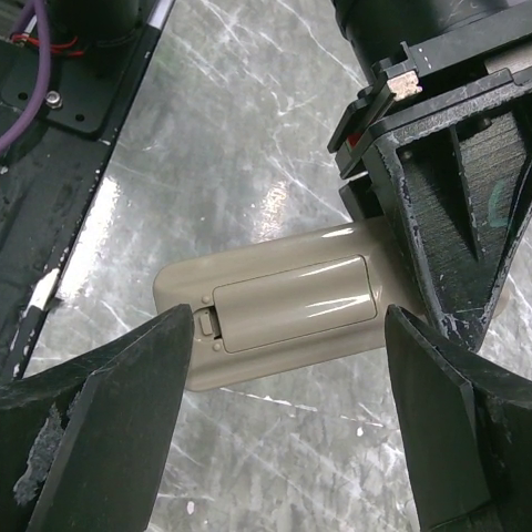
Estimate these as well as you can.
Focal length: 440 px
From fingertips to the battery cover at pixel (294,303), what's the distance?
0.8 centimeters.
